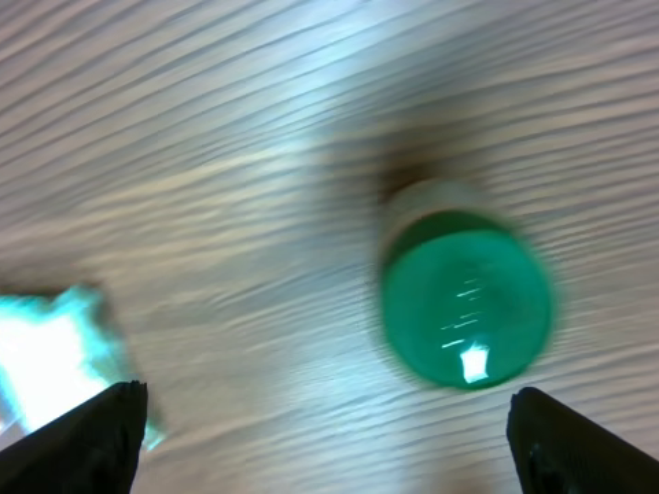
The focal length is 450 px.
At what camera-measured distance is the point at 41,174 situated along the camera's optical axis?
245 mm

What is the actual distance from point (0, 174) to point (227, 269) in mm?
137

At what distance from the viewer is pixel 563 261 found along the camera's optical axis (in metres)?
0.234

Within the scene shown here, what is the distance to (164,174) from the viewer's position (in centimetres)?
23.8

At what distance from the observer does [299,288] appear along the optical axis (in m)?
0.255

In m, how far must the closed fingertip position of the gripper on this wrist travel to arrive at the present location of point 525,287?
0.067

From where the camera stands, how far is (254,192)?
23.7 cm

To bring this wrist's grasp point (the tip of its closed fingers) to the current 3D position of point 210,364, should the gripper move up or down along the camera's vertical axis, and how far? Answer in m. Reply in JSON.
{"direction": "down", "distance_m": 0.039}

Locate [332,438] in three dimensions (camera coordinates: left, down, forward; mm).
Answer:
(-2, 126, 292)

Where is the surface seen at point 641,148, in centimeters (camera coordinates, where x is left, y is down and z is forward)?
(-14.9, -4.7, 21.0)

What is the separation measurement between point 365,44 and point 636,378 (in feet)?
0.781

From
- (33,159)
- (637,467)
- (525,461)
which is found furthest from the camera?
(33,159)

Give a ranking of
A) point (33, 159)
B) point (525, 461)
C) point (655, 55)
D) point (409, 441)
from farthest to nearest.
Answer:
point (409, 441) → point (33, 159) → point (655, 55) → point (525, 461)

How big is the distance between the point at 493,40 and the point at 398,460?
254 mm

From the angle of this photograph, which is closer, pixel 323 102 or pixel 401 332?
pixel 401 332

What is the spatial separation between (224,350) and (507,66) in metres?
0.220

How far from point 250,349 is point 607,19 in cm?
24.9

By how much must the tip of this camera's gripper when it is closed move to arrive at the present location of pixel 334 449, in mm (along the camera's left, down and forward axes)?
(-3, 100, 201)

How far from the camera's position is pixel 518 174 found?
0.220 meters

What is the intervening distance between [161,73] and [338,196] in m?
0.107

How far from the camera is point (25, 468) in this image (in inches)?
2.38

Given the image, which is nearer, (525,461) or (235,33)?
(525,461)

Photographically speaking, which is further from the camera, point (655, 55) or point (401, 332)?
point (655, 55)

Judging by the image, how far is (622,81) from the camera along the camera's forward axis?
20.1 cm

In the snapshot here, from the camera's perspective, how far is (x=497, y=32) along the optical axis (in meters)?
0.198

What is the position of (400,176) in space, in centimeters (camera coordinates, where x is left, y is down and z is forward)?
(-3.6, -3.6, 22.6)

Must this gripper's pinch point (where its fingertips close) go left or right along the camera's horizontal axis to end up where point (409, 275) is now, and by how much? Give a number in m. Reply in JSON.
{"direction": "right", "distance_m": 0.024}
